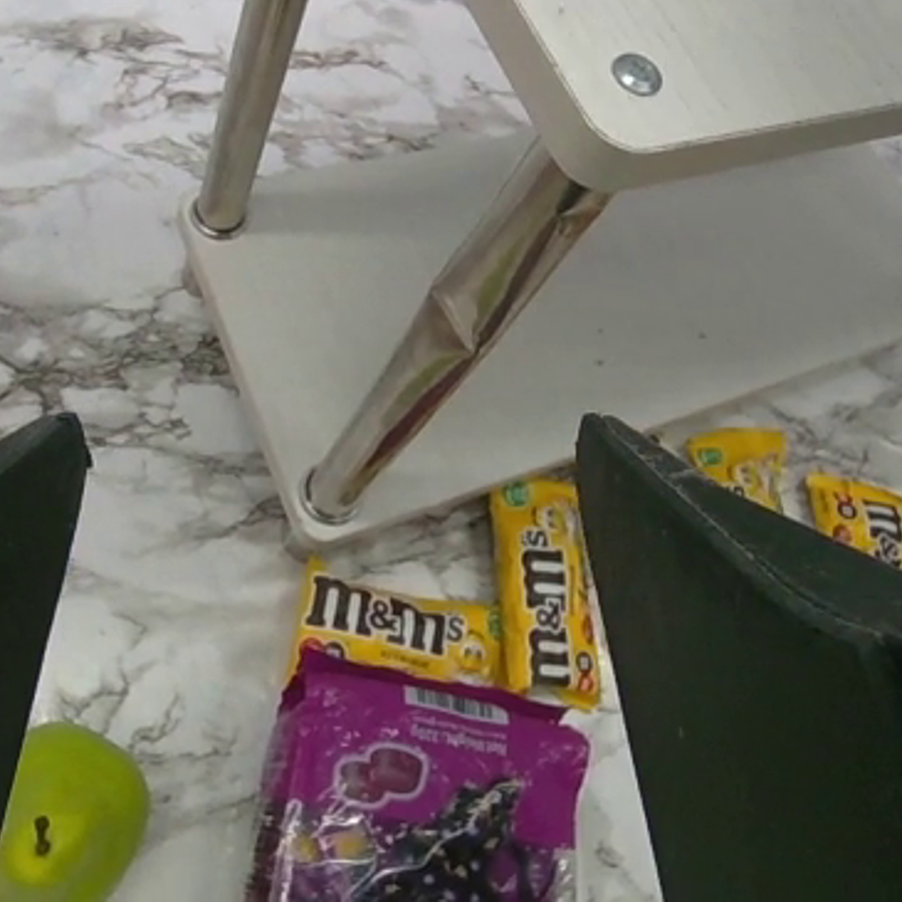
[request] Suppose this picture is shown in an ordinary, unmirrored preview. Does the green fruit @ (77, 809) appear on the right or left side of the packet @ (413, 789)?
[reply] Left
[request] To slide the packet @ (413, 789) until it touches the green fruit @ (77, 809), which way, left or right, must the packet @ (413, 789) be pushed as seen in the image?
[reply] Left
